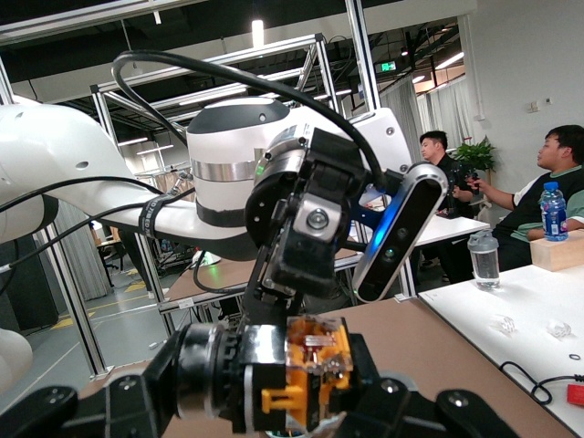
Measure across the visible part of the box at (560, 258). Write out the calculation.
True span: about 9.8 cm
Opposite edges: (557, 242), (563, 269)
Apparent span = sqrt((563 - 557)^2 + (269 - 242)^2) = 28 px
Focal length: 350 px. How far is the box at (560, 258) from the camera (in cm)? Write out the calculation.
Distance = focal length * true span / apparent span = 350 * 9.8 / 28 = 122.5 cm
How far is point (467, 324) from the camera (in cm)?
103.6
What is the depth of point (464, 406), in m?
0.10
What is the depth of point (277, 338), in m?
0.13
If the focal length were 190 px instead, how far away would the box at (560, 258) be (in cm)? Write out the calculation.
Distance = focal length * true span / apparent span = 190 * 9.8 / 28 = 66.5 cm
